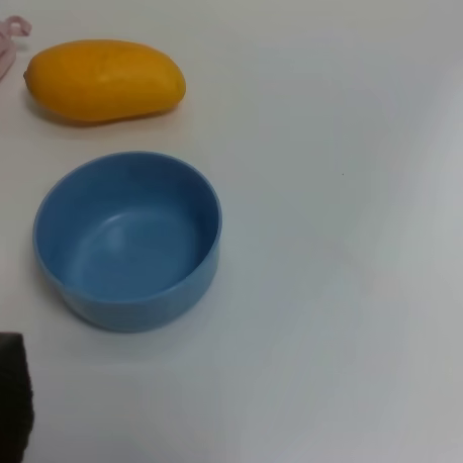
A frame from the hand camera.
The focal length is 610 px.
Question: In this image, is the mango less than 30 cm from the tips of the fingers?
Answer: No.

